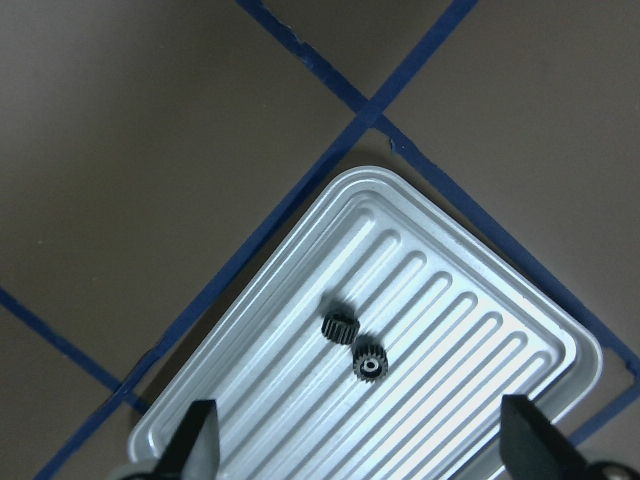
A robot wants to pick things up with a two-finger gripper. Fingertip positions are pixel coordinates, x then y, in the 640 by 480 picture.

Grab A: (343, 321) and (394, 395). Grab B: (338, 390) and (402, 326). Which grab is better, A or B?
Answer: B

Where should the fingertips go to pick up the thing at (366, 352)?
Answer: [[336, 363], [404, 361]]

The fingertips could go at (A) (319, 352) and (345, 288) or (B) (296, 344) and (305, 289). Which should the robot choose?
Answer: A

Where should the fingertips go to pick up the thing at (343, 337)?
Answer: [[321, 360], [361, 285]]

